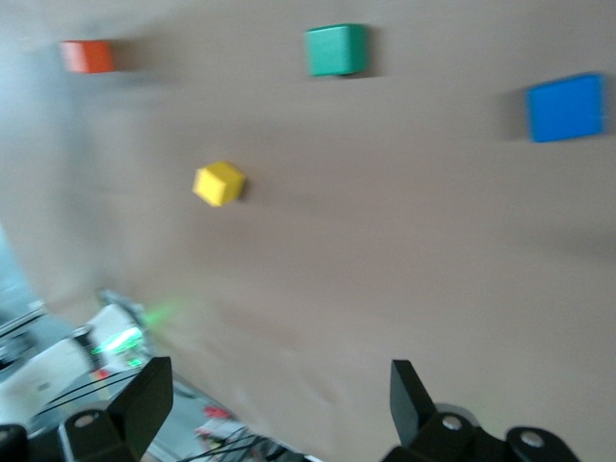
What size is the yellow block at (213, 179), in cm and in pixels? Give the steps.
Actual span ≈ 7.6 cm
Opposite edges: (199, 168), (237, 197)
Span in pixels = √((237 - 199)² + (197 - 168)²) = 48 px
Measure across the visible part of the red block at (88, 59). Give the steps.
Actual span ≈ 5.2 cm
Opposite edges: (88, 40), (88, 72)
Span in pixels = 72 - 40 = 32 px
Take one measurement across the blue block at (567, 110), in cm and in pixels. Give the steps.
Actual span ≈ 5.1 cm
Opposite edges: (563, 79), (571, 137)
Span in pixels = √((571 - 563)² + (137 - 79)²) = 59 px
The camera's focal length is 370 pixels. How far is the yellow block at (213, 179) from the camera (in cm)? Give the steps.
Depth = focal length × actual span / span in pixels = 370 × 7.6 / 48 = 58.6 cm
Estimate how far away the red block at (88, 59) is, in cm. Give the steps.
Depth = focal length × actual span / span in pixels = 370 × 5.2 / 32 = 60.1 cm
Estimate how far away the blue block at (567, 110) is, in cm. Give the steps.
Depth = focal length × actual span / span in pixels = 370 × 5.1 / 59 = 32.0 cm
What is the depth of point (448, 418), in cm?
10.6
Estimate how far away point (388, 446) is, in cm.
70.3
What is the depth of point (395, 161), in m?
0.474
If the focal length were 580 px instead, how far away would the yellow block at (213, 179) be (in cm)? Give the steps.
Depth = focal length × actual span / span in pixels = 580 × 7.6 / 48 = 91.8 cm
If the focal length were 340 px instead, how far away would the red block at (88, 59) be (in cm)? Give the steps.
Depth = focal length × actual span / span in pixels = 340 × 5.2 / 32 = 55.2 cm
